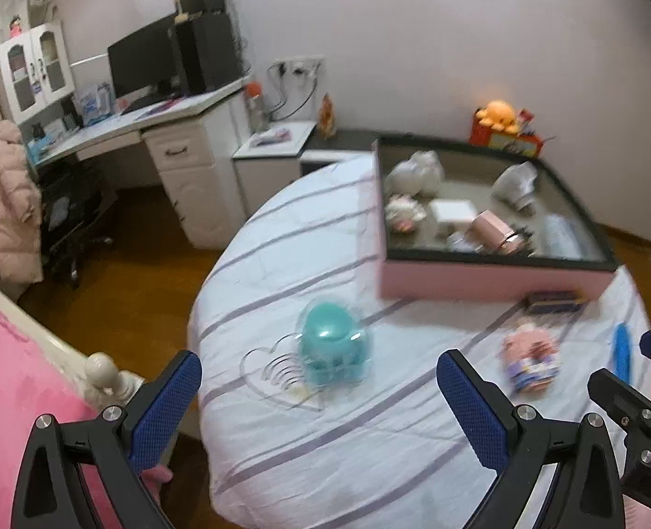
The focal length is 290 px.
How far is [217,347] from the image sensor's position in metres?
0.219

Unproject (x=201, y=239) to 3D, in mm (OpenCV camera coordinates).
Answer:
(-620, -125, 1336)

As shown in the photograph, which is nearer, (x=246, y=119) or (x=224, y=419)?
(x=224, y=419)

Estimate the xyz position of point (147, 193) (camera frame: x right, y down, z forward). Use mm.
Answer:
(-1405, -569, 1889)

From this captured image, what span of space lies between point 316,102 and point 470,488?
4.883ft

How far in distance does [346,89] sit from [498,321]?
1322 millimetres

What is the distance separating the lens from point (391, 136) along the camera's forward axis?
365mm

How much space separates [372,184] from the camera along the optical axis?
37.9 centimetres

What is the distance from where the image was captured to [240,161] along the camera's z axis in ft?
3.767

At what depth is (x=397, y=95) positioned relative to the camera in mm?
1171

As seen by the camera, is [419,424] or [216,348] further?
[216,348]

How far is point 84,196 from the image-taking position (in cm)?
120.2

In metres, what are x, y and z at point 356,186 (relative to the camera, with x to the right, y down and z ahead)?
(0.042, -0.105, 0.375)

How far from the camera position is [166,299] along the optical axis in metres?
1.171

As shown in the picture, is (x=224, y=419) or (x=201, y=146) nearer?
(x=224, y=419)

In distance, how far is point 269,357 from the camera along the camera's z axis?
0.212 meters

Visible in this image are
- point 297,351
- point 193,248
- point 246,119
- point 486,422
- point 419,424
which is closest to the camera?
point 486,422

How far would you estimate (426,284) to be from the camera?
23.1 centimetres

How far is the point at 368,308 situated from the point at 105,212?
2402 mm

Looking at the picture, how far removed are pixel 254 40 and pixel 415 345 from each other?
4.840ft

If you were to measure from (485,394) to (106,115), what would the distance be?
2.209 meters

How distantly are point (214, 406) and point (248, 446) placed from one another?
4.2cm

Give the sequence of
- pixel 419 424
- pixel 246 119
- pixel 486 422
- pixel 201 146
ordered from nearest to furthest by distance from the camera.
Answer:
pixel 486 422
pixel 419 424
pixel 201 146
pixel 246 119
